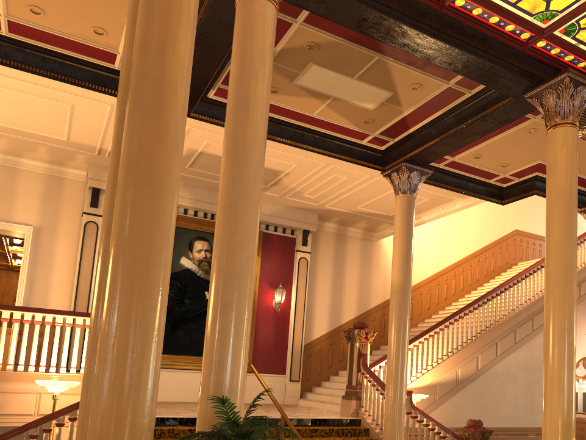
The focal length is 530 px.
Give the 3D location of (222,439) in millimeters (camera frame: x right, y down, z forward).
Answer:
(-432, 1361, 3189)

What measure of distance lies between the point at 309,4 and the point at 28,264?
8318 millimetres

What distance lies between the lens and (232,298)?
13.4 feet

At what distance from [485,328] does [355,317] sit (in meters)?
3.60

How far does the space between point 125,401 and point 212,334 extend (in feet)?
4.06

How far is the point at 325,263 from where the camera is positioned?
46.2 ft

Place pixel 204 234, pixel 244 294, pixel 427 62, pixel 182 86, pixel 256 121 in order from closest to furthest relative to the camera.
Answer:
1. pixel 182 86
2. pixel 244 294
3. pixel 256 121
4. pixel 427 62
5. pixel 204 234

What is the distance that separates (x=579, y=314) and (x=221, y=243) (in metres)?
16.7

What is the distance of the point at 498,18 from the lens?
6.04 meters

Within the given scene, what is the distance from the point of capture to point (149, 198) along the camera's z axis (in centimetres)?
317

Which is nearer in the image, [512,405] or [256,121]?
[256,121]

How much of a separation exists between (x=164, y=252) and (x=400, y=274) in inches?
243

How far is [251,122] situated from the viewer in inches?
178

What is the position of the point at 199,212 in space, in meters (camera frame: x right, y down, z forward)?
(-2.16, -0.15, 12.76)

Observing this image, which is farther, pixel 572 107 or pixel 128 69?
pixel 572 107

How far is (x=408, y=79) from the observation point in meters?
7.37

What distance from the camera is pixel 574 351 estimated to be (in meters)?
5.59

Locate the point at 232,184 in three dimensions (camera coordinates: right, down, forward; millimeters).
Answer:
(-481, -266, 4363)

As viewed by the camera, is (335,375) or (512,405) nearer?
(512,405)

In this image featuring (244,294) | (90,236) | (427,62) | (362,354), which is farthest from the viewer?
(90,236)

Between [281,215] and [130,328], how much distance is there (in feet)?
33.6

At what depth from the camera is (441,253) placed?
15.8 m

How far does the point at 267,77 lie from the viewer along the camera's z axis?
471 cm
